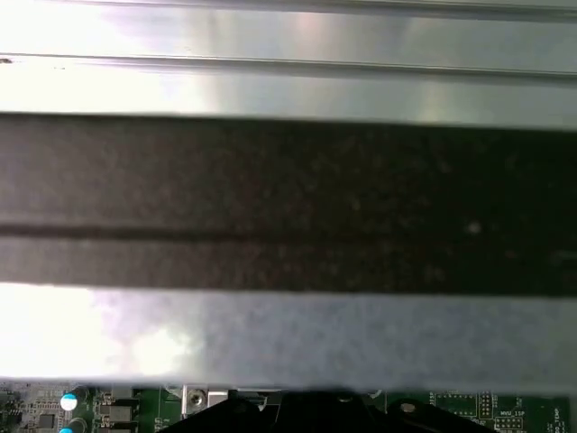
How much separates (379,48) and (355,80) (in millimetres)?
22

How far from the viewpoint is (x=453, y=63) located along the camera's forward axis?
19.7 centimetres

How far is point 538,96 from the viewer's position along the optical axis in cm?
19.6

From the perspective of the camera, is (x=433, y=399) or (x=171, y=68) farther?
(x=171, y=68)

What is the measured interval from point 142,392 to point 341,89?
0.185 meters

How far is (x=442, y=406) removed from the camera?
0.170 meters

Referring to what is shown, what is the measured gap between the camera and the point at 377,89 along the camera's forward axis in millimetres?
198

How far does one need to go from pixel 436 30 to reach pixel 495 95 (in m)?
0.049

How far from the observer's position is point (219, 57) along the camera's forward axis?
7.69 inches

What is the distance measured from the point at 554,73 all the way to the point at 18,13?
0.306m

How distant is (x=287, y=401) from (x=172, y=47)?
7.33 inches

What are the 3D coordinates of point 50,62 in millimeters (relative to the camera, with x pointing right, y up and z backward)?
(-131, 87, -193)

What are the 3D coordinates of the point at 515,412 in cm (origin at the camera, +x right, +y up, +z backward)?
(10.9, -9.2, -16.9)

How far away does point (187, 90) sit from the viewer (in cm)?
19.5

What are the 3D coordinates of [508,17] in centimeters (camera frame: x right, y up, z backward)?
(12.7, 11.8, -20.5)

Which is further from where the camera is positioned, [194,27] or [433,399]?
[194,27]

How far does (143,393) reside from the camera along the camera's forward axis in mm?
167

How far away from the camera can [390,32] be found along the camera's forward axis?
197mm

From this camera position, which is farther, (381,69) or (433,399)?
(381,69)

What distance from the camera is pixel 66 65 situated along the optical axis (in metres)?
0.193

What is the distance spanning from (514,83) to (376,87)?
0.254 ft
